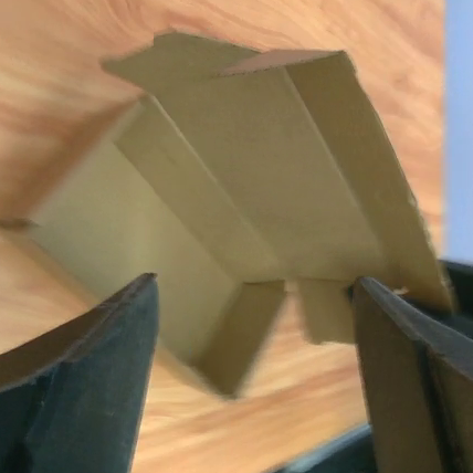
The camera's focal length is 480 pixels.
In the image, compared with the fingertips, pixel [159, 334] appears lower.
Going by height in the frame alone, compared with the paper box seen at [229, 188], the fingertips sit lower.
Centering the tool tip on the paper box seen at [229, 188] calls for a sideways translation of 17 mm to the left.
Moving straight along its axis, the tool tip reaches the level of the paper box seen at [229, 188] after 123 mm.
